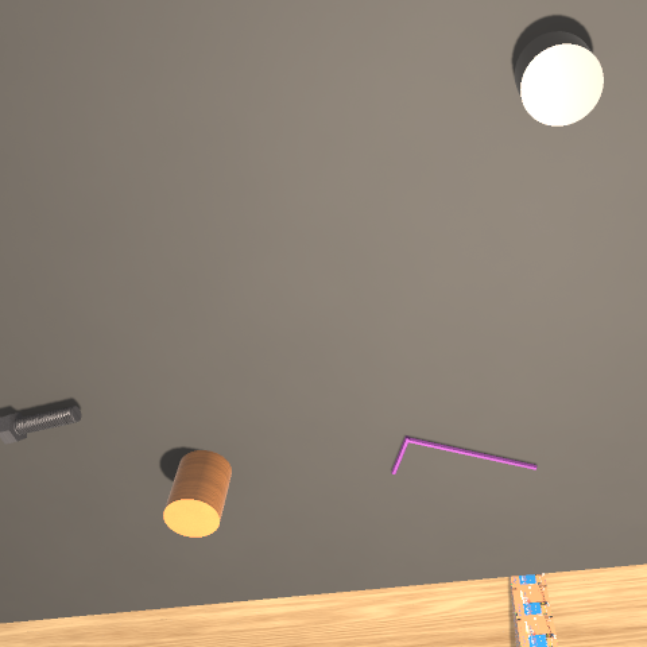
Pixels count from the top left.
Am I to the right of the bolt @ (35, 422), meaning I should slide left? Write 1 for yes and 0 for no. 1
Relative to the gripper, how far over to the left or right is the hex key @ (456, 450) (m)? right by 0.040
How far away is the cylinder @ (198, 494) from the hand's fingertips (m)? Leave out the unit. 0.367
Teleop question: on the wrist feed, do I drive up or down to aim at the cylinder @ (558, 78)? up
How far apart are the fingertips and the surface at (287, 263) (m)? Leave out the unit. 0.305
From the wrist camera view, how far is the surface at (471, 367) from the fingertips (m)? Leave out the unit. 0.338
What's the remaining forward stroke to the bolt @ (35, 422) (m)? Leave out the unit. 0.294
